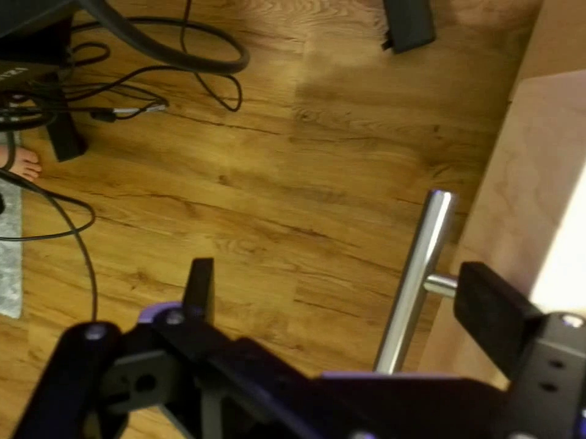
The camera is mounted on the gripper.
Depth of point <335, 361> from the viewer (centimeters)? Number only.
103.3
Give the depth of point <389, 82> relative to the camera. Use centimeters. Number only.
88.0
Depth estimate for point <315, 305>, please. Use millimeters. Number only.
1011
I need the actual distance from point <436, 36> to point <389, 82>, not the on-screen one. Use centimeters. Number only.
11.1
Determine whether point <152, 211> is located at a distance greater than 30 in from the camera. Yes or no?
Yes.
